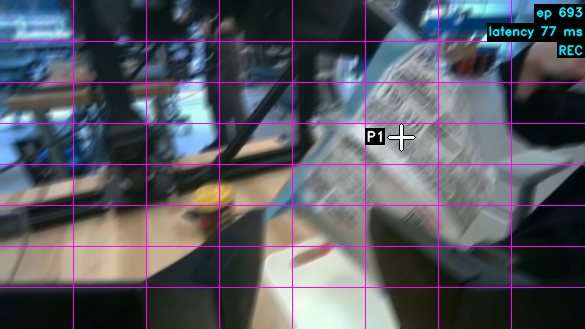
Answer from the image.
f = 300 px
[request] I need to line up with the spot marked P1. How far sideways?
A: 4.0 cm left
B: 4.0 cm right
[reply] B
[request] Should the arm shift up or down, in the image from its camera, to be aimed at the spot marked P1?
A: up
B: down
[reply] A
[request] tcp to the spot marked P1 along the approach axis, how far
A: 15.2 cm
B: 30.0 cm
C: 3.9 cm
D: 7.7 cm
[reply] C
